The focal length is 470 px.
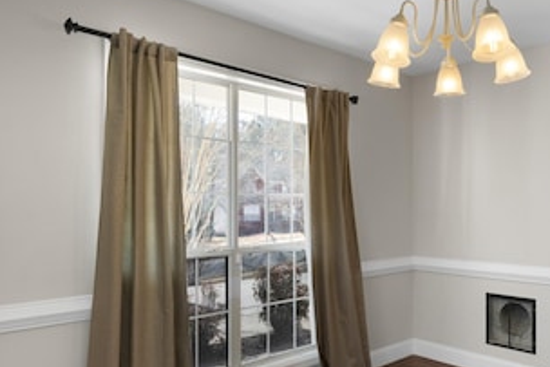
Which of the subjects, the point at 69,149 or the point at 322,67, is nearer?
the point at 69,149

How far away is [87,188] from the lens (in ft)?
8.88

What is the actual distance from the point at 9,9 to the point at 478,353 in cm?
374

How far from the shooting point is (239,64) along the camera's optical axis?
10.7 ft

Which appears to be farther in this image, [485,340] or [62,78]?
[485,340]

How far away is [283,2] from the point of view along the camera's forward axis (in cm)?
302

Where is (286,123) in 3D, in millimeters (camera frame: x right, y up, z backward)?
(119, 420, -3517)

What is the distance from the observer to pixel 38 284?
2560mm

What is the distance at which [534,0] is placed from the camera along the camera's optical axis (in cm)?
264

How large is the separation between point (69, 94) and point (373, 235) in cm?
238

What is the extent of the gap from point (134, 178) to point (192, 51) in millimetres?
885

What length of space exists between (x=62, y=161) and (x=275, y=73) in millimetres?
1471

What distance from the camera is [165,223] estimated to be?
275cm

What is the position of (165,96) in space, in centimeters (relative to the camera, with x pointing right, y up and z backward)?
(-56, 46, -284)

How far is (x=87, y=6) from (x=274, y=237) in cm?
171

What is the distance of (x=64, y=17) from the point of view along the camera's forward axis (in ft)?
8.92

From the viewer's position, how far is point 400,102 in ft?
13.7

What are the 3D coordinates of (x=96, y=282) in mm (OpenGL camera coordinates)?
(-852, -511, -2579)

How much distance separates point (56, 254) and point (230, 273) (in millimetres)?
994

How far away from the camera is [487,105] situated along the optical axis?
362 cm

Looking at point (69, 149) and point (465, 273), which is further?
point (465, 273)
